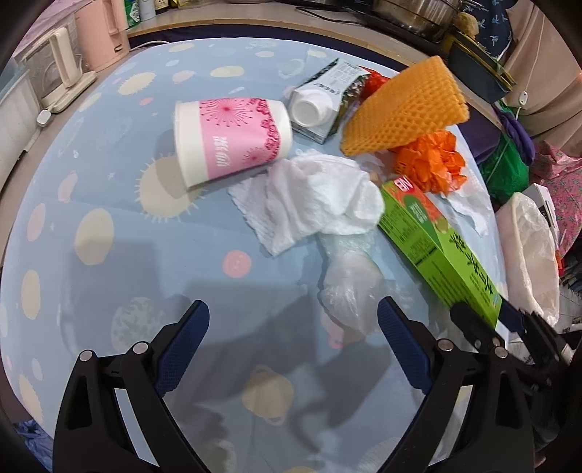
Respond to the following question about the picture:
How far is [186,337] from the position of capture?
0.084 meters

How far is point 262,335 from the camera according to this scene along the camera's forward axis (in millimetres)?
134

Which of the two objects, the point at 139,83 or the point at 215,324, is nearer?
the point at 215,324

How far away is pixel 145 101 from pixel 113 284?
0.225 metres

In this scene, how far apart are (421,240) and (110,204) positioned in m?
0.255

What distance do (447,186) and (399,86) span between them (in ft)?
0.322

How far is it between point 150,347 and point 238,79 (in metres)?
0.296

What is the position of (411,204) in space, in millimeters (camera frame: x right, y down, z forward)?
(92, -24, 152)

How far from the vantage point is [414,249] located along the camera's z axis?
15.3 centimetres

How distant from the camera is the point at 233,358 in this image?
125 millimetres

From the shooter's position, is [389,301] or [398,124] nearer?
[389,301]

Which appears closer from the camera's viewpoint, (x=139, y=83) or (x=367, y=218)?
(x=367, y=218)

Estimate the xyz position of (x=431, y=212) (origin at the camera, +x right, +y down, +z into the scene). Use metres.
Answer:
(0.111, -0.018, 0.151)

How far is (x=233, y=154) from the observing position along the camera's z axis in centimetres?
14.0

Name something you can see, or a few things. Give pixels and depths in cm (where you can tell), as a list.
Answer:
- orange plastic bag [433,163]: 15.3 cm
- tipped pink paper cup [232,138]: 13.7 cm
- milk carton [320,105]: 16.2 cm
- yellow foam net [403,109]
- white tissue [313,196]: 12.7 cm
- crumpled clear plastic bag [349,287]

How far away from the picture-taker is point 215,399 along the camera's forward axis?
0.111 m

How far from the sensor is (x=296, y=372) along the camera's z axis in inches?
5.02

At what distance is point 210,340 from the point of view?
0.127m
